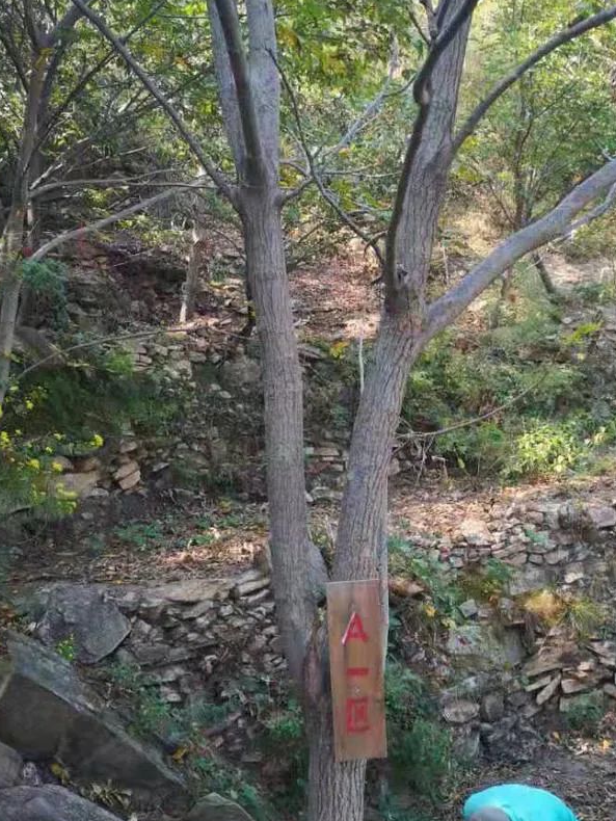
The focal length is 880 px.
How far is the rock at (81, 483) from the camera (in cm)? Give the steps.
Edges: (56, 483), (100, 480)
Actual size ≈ 33.5 cm
Apparent size = √((100 - 56)² + (483 - 480)²) = 44 px
Distance = focal length · actual size / apparent size = 880 · 33.5 / 44 = 670.0 cm
